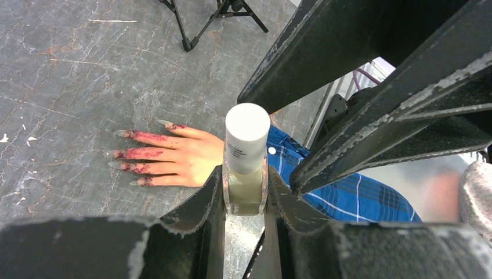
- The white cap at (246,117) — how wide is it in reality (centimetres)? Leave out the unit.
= 1.4
